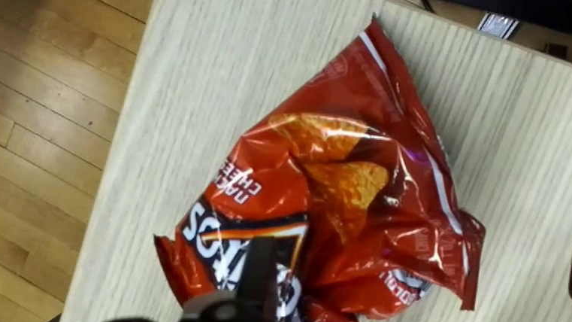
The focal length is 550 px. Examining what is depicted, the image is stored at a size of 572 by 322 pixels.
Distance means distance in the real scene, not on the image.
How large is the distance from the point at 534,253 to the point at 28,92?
123.7 cm

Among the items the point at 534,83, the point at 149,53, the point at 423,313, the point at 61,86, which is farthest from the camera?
the point at 61,86

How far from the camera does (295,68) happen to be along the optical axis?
0.825ft

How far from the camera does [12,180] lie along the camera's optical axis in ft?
4.213

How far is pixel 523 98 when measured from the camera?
0.734 feet

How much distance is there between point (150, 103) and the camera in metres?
0.271

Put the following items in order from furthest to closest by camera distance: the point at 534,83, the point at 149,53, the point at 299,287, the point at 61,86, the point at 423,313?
the point at 61,86
the point at 149,53
the point at 423,313
the point at 534,83
the point at 299,287

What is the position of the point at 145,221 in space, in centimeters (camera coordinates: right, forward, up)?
(-6.9, 27.5, -3.0)

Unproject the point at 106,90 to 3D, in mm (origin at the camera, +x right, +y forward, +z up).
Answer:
(-379, 1210, 147)

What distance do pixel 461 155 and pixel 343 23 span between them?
77 millimetres

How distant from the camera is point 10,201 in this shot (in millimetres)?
1289

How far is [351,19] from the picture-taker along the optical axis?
243 millimetres

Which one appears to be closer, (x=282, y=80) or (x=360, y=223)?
(x=360, y=223)

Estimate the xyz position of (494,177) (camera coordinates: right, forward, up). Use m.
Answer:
(0.089, 0.229, -0.007)

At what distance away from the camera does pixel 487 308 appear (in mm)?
240

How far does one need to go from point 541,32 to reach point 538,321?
0.828 meters

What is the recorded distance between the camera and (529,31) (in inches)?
37.16

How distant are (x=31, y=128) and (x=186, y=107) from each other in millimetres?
1119

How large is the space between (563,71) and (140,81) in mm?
189

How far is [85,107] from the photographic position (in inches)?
48.27

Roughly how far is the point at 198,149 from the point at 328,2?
0.090 m

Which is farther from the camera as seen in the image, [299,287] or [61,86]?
[61,86]

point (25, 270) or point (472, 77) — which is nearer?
point (472, 77)
